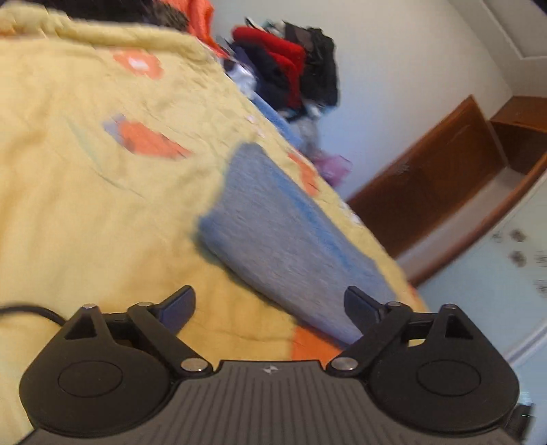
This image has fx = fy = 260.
- Give me the depth of the spot at (x=336, y=112).
- Its depth is about 2.05 m.
- What's the distance to the spot at (x=112, y=184) from the camera position?
- Depth: 0.15 m.
- From the spot at (x=370, y=213), how far is the spot at (x=399, y=93)?
- I get 1.20 m.
- distance from camera to the spot at (x=218, y=211)?
- Approximately 0.22 m.
- How far is the spot at (x=218, y=211) to the spot at (x=112, y=184)?
- My estimate is 0.10 m.
- For my depth test, please say which of the spot at (x=350, y=79) and the spot at (x=110, y=379) is the farther object.
- The spot at (x=350, y=79) is farther.
- Checking: how far is the spot at (x=370, y=213) from my camera right now?
- Looks like 2.35 m.
